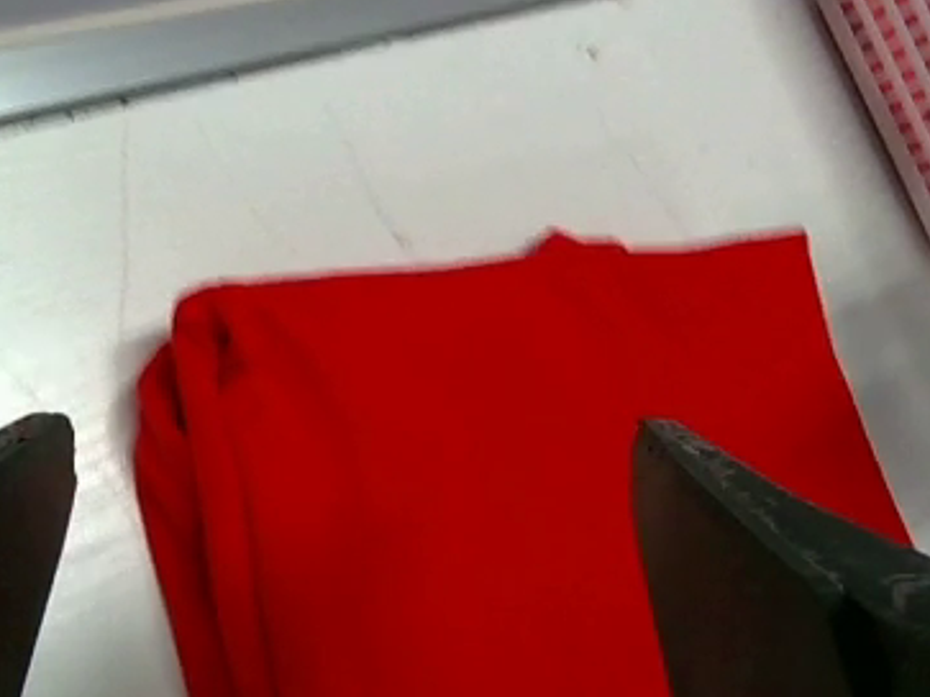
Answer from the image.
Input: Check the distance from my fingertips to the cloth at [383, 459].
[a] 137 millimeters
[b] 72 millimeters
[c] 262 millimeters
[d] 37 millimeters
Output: a
